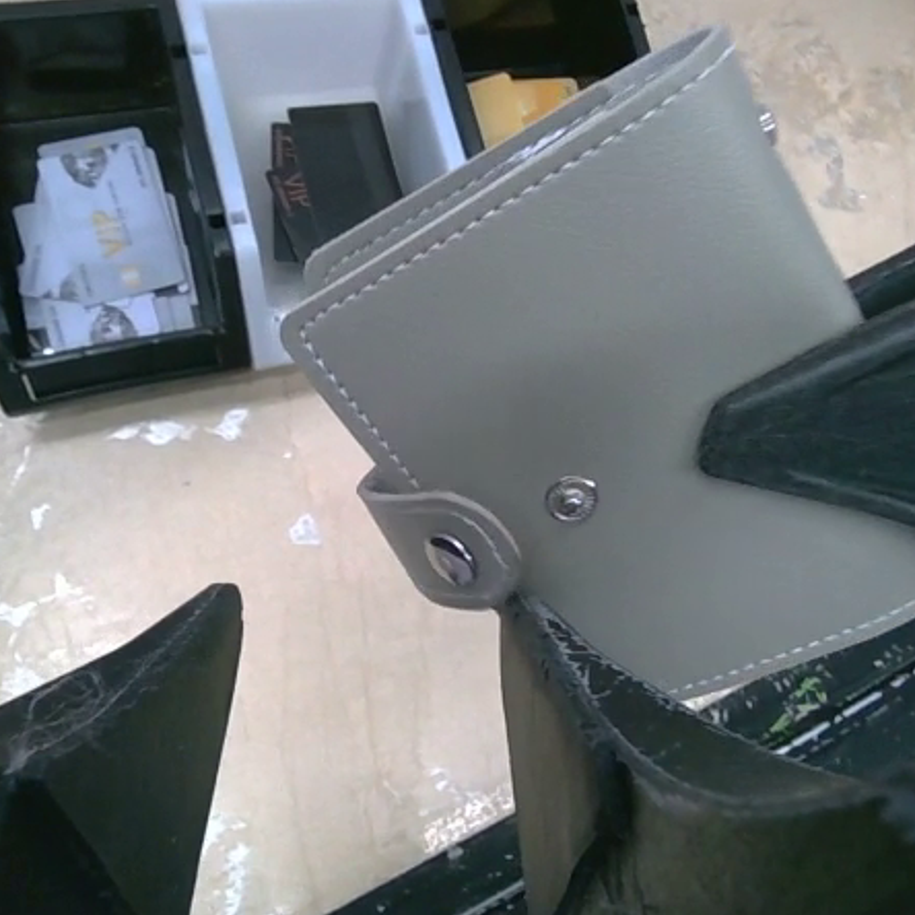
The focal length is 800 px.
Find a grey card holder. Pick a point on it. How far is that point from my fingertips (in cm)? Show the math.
Where the fingertips would meet: at (371, 603), depth ≈ 14.8 cm
Grey card holder: at (526, 336), depth ≈ 12.0 cm
Forward = object depth - fingertip depth = 12.0 - 14.8 = -2.8 cm
Right of the fingertips ≈ 2.5 cm
Down from the fingertips ≈ -4.5 cm
Straight-line distance = sqrt(forward^2 + right^2 + down^2) = sqrt((-2.8)^2 + 2.5^2 + (-4.5)^2) = 5.9 cm
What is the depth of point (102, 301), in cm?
40.8
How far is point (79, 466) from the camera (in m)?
0.41
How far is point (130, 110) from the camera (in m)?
0.44
